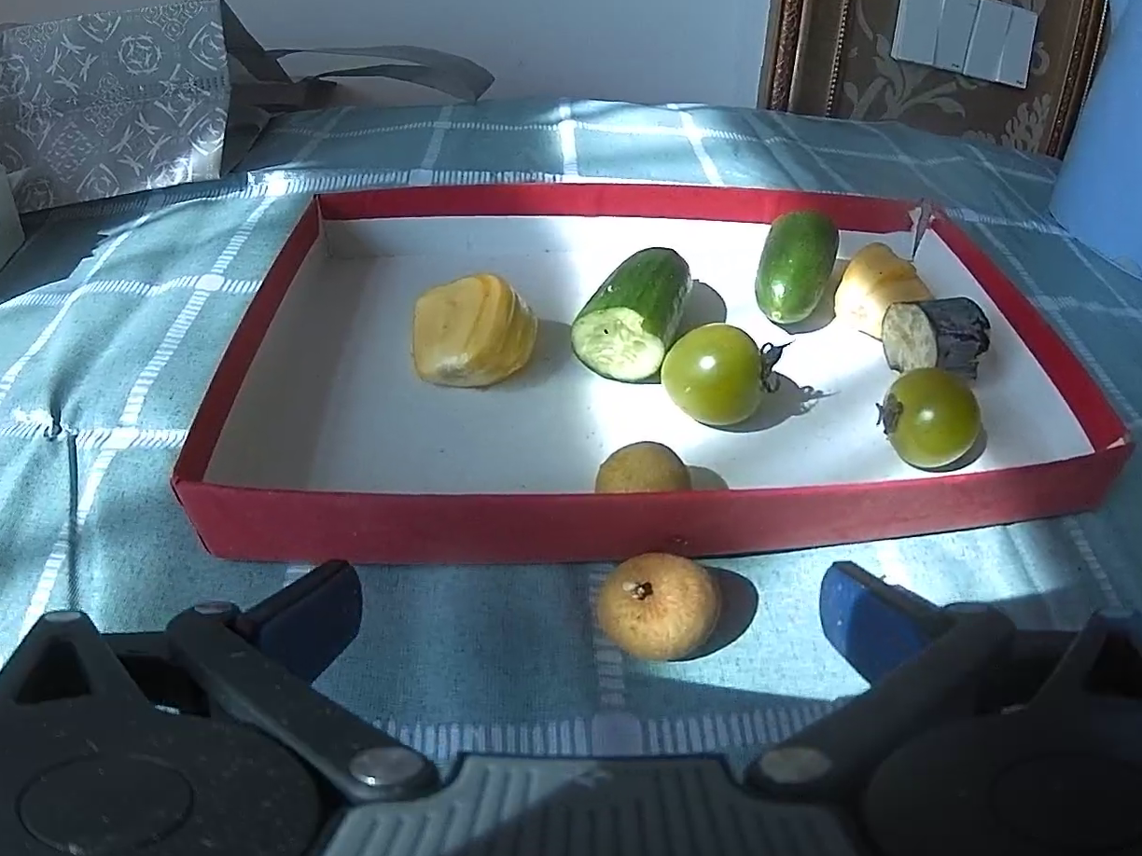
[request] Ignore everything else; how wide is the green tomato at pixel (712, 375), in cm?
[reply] 3.6
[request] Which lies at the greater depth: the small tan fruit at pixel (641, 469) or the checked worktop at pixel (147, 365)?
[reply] checked worktop
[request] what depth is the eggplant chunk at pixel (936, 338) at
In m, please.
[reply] 0.242
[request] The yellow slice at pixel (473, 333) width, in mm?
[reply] 45
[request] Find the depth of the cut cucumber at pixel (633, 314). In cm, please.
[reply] 23.1
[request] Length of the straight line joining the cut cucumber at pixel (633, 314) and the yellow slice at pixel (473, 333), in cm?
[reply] 5.4
